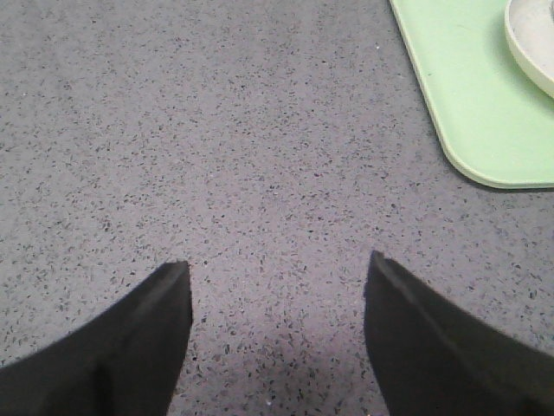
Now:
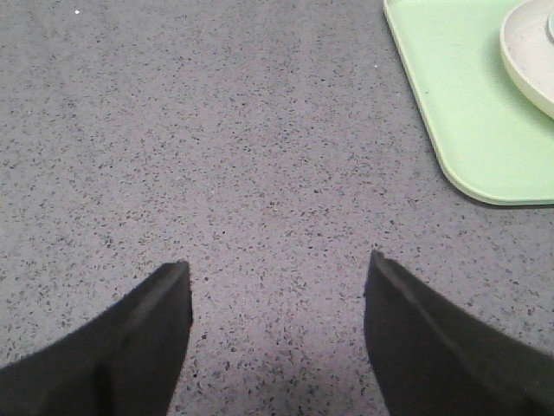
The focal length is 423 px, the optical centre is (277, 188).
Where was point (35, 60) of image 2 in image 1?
[29, 41]
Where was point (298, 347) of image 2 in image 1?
[298, 331]
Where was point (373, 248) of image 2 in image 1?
[374, 233]
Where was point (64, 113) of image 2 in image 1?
[60, 95]
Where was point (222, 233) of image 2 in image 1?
[222, 217]
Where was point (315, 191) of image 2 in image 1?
[315, 175]
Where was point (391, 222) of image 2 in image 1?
[393, 205]
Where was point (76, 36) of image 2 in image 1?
[71, 17]
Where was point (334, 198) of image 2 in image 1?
[335, 181]
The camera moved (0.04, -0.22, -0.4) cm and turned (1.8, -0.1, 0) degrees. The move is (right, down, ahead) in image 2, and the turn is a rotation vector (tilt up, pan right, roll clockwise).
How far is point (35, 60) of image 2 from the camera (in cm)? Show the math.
Match in image 1: (29, 41)
Lens distortion: small
With the camera's turn undone = (29, 41) rotated by (-1.8, 0.1, 0) degrees = (33, 56)
Disparity in y = 56 - 60 = -4 px, too small to triangulate
Estimated depth ~ 36.7 cm
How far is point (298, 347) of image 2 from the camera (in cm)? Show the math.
Match in image 1: (298, 331)
Lens distortion: small
With the camera's turn undone = (298, 331) rotated by (-1.8, 0.1, 0) degrees = (299, 346)
Disparity in x = 299 - 298 = 1 px, too small to triangulate
Estimated depth ~ 22.6 cm
